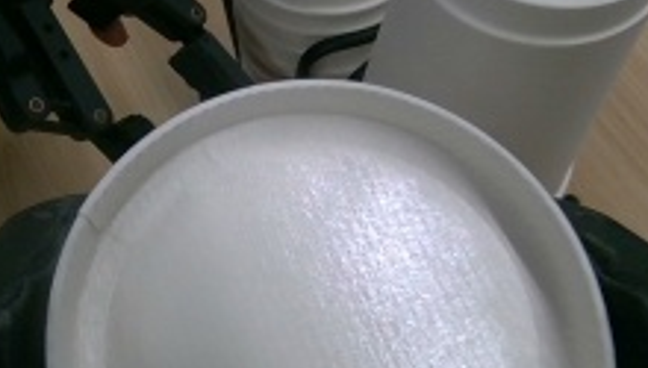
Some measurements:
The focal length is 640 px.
[request] How far is pixel (x=134, y=360) from where the picture was taken, in millimetres? Digits only.
[reply] 71
[request] Estimate the real-world distance between pixel (x=166, y=234) and the upside-down paper cup at (x=331, y=337). Report lengths in millimetres. Digits only. Don't guess: give "skip" if it isn't shown.
[reply] 23
